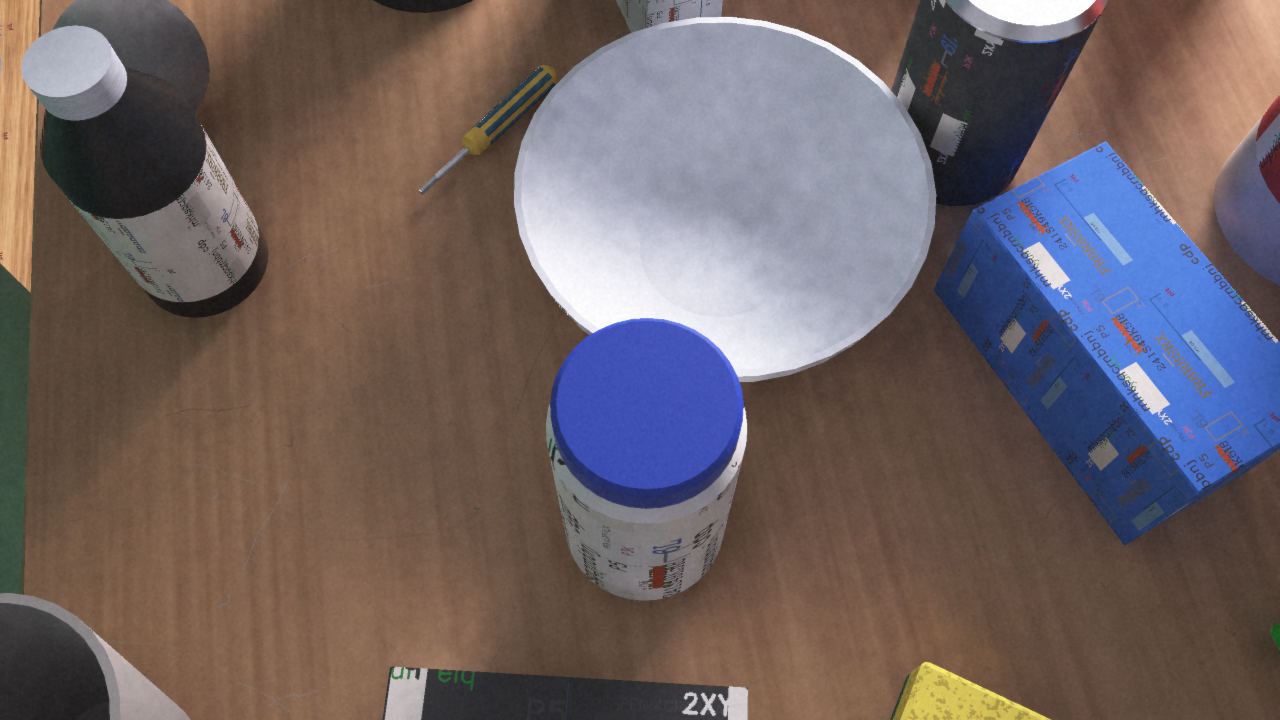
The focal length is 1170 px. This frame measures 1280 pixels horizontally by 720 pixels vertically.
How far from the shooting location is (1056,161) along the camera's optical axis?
0.55 meters

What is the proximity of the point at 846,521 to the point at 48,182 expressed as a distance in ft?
1.28

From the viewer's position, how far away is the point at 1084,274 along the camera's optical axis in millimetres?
443

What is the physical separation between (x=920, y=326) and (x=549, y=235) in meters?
0.17

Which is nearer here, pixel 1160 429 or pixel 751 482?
pixel 1160 429

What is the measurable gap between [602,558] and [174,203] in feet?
0.68

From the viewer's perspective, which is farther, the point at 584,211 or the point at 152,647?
the point at 584,211

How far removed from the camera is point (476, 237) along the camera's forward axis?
20.78 inches

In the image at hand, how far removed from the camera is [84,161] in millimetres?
414

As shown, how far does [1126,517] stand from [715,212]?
21.4 cm

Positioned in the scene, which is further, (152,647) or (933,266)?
(933,266)

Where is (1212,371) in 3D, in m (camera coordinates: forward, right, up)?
(0.427, 0.209, -0.004)

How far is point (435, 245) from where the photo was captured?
0.53 meters

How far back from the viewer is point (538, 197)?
0.49 metres

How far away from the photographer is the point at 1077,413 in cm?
45.5

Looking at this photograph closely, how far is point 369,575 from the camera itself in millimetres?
464

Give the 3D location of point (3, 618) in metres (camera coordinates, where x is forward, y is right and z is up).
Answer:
(0.363, -0.197, -0.080)
